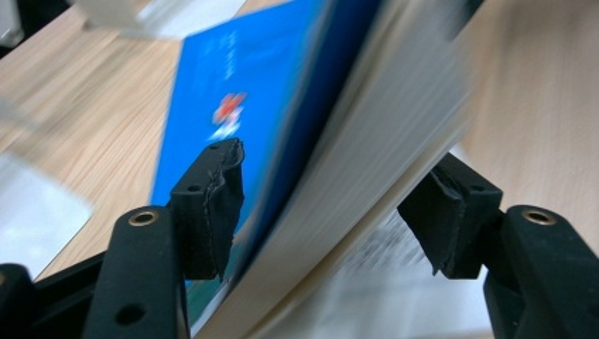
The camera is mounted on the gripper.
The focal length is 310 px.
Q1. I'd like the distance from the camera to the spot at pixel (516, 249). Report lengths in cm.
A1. 6 cm

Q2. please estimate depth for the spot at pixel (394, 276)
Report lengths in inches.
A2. 6 in

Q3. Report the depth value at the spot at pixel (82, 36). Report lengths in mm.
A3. 361 mm

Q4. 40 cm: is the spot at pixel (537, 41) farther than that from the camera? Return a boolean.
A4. false

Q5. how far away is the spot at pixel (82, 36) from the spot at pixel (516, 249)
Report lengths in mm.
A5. 460 mm

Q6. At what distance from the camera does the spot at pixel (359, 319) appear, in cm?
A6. 14 cm

